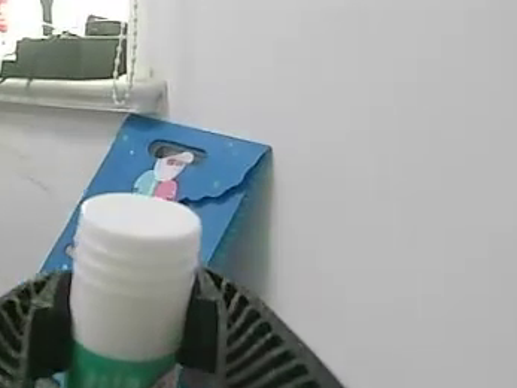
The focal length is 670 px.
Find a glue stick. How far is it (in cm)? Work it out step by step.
Pixel: (136, 242)
Edges: (74, 350), (175, 361)
Apparent size = sqrt((175 - 74)^2 + (361 - 350)^2) = 102 px
True size ≈ 1.9 cm
Distance from the camera = focal length * true size / apparent size = 670 * 1.9 / 102 = 12.5 cm
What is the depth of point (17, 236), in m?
0.845
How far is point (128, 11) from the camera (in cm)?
68.1
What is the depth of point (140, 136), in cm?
65.3
